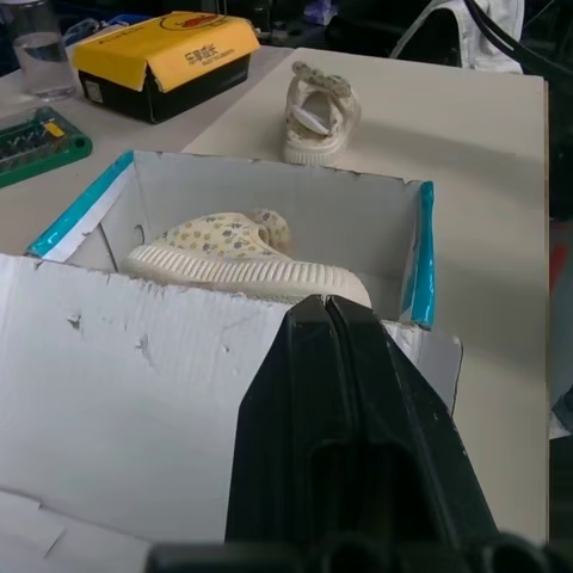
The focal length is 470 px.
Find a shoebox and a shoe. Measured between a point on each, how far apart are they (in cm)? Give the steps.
Shoebox: at (149, 71), depth ≈ 52.0 cm
Shoe: at (221, 251), depth ≈ 28.2 cm
Difference in the image plane ≈ 25.0 cm
Depth difference = 52.0 − 28.2 = 23.8 cm
Total distance = √(difference in the image plane² + depth difference²) = √(25.0² + 23.8²) = 34.5 cm
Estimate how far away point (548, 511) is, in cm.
24.0
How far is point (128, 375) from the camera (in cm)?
22.3
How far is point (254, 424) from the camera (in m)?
0.071
